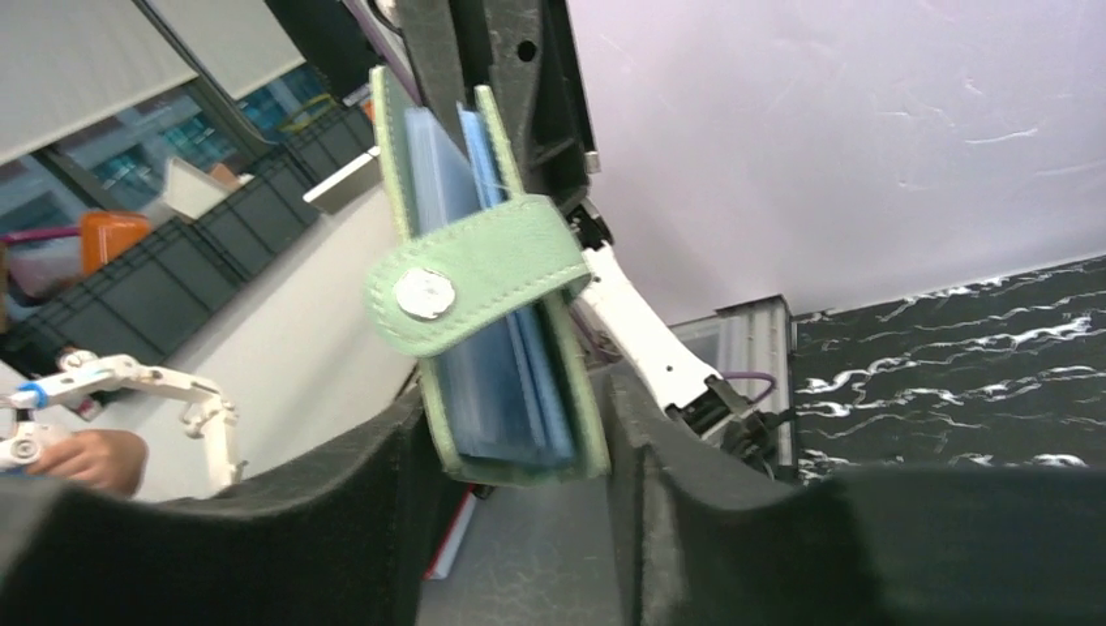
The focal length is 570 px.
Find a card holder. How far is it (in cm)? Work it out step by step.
Location: (493, 264)
Edges: (369, 286), (585, 262)
Apparent size = sqrt((585 - 369)^2 + (286 - 262)^2) = 217 px
True size ≈ 4.4 cm
Distance = focal length * true size / apparent size = 570 * 4.4 / 217 = 11.6 cm
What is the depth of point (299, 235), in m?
2.46
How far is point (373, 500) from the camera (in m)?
0.09
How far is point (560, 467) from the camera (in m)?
0.13
